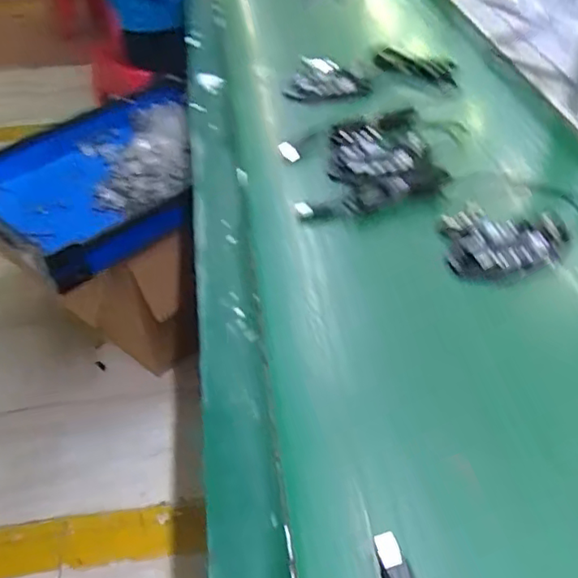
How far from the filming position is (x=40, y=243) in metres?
1.144

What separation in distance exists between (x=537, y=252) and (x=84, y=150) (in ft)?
3.481

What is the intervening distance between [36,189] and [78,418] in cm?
51.5

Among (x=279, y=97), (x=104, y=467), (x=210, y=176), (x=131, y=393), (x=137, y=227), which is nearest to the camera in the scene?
(x=210, y=176)

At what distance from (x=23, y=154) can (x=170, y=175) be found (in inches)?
12.90

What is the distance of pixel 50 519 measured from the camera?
3.692 ft

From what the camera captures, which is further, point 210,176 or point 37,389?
point 37,389

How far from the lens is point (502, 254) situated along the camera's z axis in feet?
1.736

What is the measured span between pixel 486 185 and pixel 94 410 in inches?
40.16

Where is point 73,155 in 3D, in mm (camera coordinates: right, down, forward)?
(-467, -286, 1266)

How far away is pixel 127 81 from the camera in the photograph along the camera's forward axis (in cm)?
163.8

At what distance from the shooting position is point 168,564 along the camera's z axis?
105.1 centimetres

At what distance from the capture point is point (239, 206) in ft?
2.042

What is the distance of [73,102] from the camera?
229.4cm

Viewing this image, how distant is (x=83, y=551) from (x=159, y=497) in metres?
0.187

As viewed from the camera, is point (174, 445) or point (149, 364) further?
point (149, 364)

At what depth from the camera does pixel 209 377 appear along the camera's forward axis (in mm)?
445

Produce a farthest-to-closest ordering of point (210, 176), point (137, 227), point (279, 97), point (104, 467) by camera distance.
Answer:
point (104, 467), point (137, 227), point (279, 97), point (210, 176)

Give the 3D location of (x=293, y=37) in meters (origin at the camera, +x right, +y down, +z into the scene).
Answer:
(0.008, -0.529, 1.277)

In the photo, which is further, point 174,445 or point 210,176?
point 174,445

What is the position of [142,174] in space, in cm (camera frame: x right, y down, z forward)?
(-30.0, -23.0, 119.6)

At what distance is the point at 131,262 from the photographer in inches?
44.30

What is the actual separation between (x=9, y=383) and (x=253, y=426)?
3.640 feet
